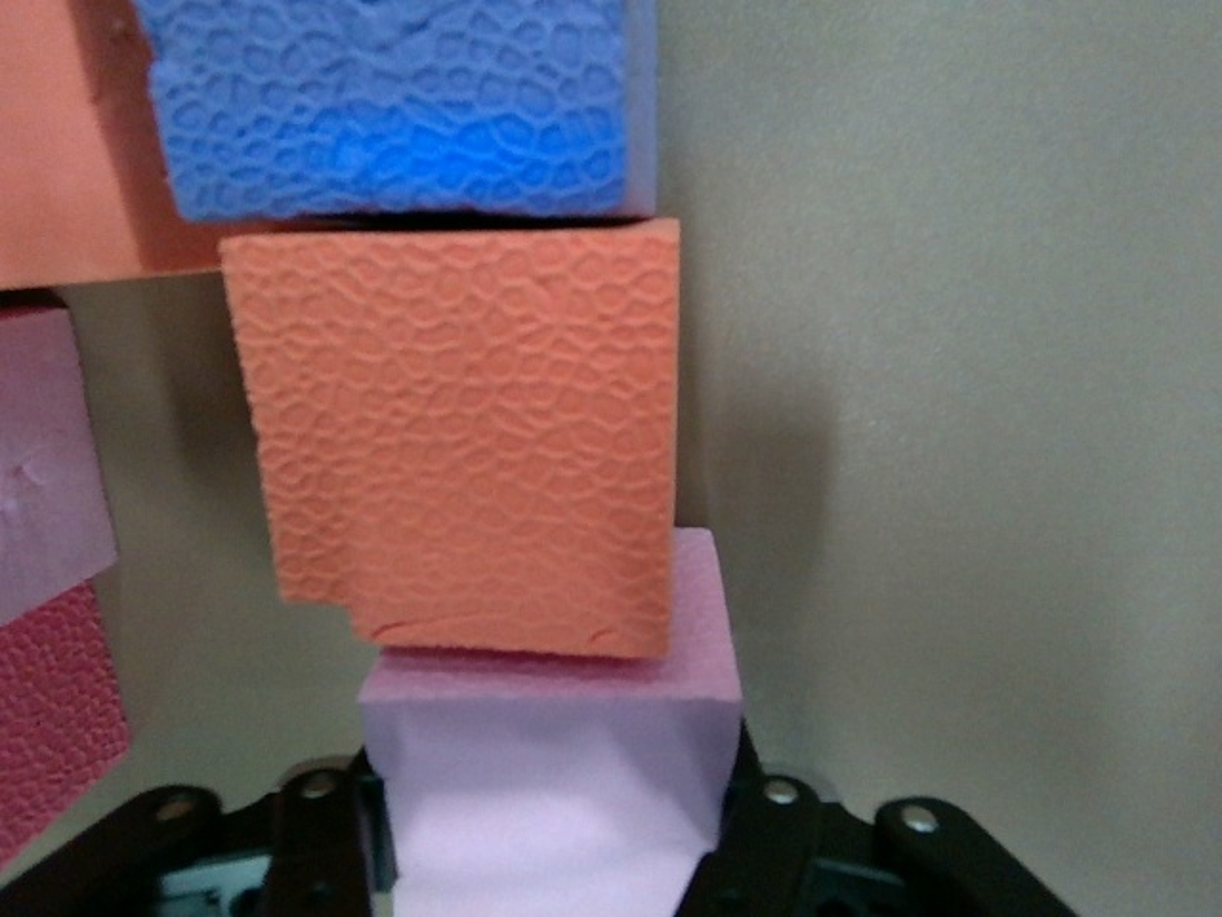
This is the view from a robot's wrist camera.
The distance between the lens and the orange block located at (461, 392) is 10 centimeters.
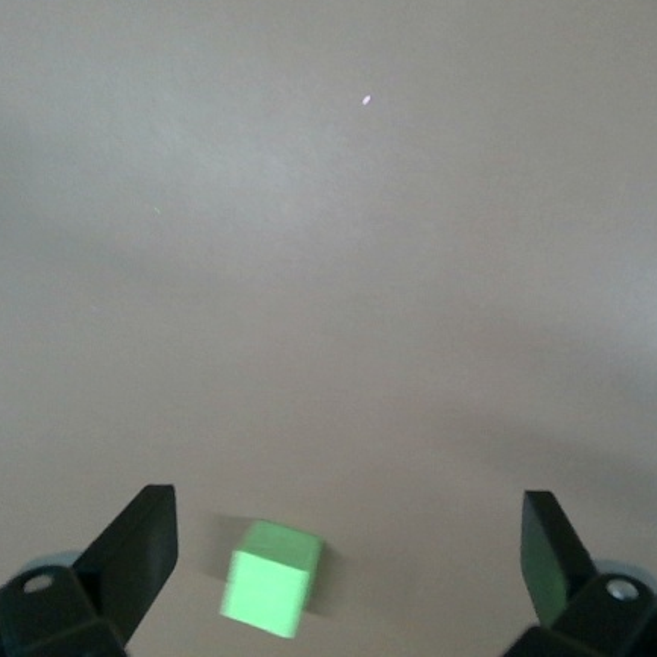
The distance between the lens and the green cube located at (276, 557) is 48 centimeters.
